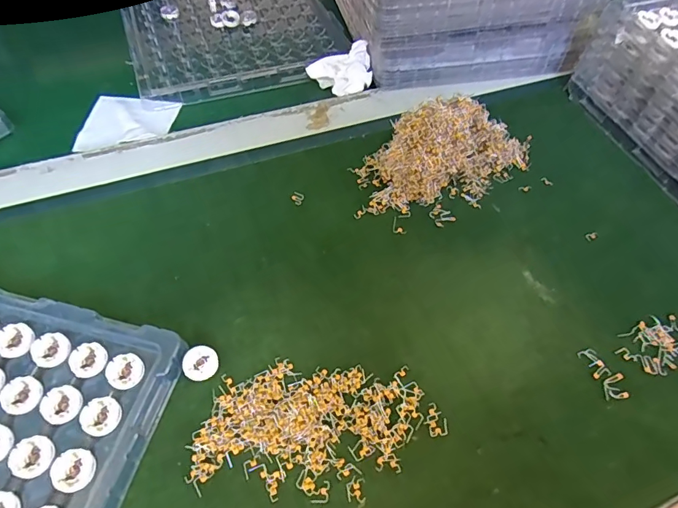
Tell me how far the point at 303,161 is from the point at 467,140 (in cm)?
15.6

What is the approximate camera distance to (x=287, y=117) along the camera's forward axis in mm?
470

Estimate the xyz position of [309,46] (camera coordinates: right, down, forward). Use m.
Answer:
(-0.037, -0.260, 0.561)

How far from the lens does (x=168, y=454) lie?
28.4cm

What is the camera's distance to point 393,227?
393mm

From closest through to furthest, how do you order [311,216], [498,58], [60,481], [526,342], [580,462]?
[60,481]
[580,462]
[526,342]
[311,216]
[498,58]

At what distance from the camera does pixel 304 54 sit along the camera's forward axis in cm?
55.2

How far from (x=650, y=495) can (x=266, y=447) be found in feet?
0.797

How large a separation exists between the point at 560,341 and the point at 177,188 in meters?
0.346

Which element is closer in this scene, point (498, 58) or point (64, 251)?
point (64, 251)

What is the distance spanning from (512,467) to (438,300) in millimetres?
124

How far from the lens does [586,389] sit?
32.2 centimetres

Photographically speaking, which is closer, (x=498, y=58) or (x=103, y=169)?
(x=103, y=169)

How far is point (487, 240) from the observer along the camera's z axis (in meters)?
0.393

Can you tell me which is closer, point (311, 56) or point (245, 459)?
point (245, 459)

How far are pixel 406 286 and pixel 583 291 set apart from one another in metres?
0.147

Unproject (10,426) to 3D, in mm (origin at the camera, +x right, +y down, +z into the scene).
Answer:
(-206, 108, 281)

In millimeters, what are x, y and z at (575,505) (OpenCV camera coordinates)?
(145, 155, 276)

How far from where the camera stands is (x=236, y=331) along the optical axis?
0.332 meters

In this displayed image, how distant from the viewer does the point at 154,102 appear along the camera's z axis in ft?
1.598

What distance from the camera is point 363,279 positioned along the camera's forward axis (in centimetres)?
35.9

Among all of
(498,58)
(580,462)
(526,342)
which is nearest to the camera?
(580,462)

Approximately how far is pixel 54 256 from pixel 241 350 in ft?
0.565
